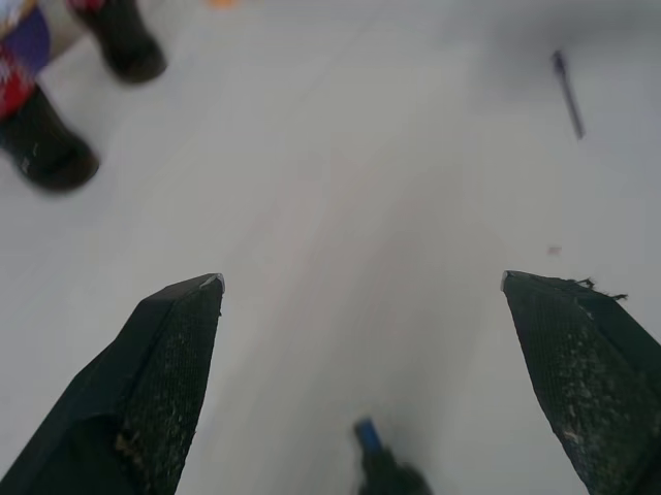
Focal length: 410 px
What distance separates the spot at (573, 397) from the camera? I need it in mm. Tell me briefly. Around 75 mm.
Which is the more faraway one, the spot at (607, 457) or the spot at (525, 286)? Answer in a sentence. The spot at (525, 286) is deeper.
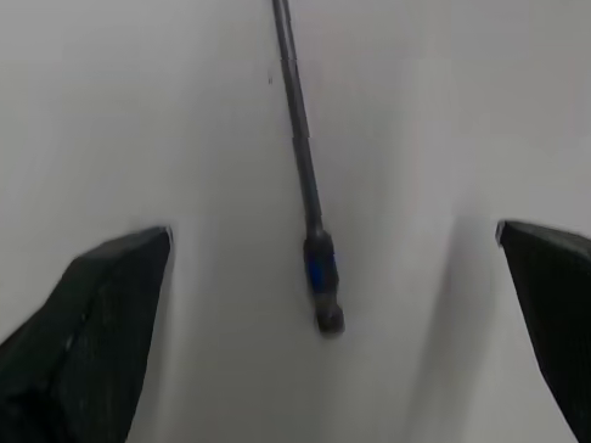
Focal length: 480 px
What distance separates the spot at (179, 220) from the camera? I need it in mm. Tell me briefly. Around 108 mm.
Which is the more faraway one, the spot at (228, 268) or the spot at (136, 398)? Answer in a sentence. The spot at (228, 268) is deeper.
